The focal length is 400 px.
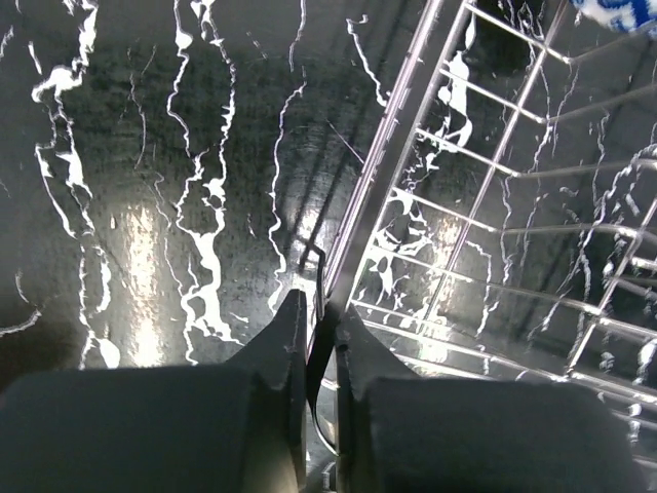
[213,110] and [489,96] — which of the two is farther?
[489,96]

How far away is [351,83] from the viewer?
0.205 m

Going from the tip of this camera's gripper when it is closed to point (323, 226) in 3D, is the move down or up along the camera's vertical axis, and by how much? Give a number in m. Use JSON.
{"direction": "up", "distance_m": 0.032}

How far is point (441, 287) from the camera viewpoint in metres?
0.247

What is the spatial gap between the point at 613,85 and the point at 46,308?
0.340 metres

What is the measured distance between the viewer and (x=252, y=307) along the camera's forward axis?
22.4 centimetres

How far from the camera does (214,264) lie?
0.700 feet

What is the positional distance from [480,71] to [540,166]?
0.069 m

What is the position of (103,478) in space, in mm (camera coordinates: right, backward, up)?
(-16, -29, -17)

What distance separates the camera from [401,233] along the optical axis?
0.761ft

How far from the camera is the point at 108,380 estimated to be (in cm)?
3.3

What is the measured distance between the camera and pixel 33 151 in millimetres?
182

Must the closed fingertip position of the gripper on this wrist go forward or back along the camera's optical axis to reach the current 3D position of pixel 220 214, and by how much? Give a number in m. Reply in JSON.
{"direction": "forward", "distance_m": 0.058}

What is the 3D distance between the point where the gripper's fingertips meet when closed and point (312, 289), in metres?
0.081

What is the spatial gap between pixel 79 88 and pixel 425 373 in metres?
0.194

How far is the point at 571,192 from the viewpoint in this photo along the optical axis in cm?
24.9

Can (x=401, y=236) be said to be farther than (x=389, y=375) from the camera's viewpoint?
Yes

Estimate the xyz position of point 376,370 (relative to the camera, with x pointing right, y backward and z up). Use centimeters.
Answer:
(0.9, -7.8, -2.3)

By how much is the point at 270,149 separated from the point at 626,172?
22.6cm

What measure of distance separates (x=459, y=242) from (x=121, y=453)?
23.2 cm

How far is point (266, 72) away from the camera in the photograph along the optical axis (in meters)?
0.195

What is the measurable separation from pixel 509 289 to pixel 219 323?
18.2cm

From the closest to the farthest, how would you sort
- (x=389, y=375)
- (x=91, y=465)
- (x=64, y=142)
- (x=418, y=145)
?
1. (x=91, y=465)
2. (x=389, y=375)
3. (x=64, y=142)
4. (x=418, y=145)

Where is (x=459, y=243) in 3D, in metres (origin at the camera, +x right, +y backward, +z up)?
(0.078, -0.241, 0.004)

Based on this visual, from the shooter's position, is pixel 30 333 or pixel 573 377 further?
pixel 573 377

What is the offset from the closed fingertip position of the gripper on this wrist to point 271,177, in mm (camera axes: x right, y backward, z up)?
(-28, -59, 57)

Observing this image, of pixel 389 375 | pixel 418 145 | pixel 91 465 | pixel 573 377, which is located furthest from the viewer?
pixel 573 377
